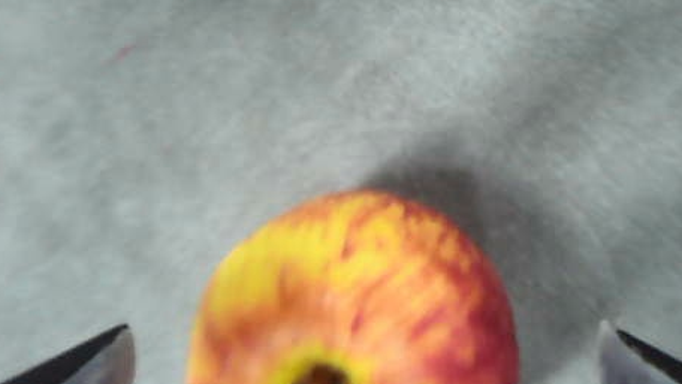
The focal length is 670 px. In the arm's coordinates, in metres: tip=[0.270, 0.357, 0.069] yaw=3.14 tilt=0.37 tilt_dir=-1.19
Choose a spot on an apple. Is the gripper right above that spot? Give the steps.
Apple: pixel (355, 363)
Going straight down, the gripper lands at: (374, 343)
Error right in the picture ≈ -0.002 m
Error up in the picture ≈ -0.002 m
Picture right, in the arm's axes = (cos(yaw), sin(yaw)) = (cos(3.14), sin(3.14)) = (-1.000, 0.002)
Picture up, in the arm's axes = (-sin(yaw), cos(yaw)) = (-0.002, -1.000)
Move = error right × picture right + error up × picture up = -0.002 × (-1.000, 0.002) + (-0.002) × (-0.002, -1.000) = (0.002, 0.002) m
New position = tip + move = (0.270, 0.357) + (0.002, 0.002) = (0.272, 0.359) m
Length of the move = √(0.002² + 0.002²) = 0.003 m
Lined up (within 0.02 m)? 0.003 < 0.02, so yes
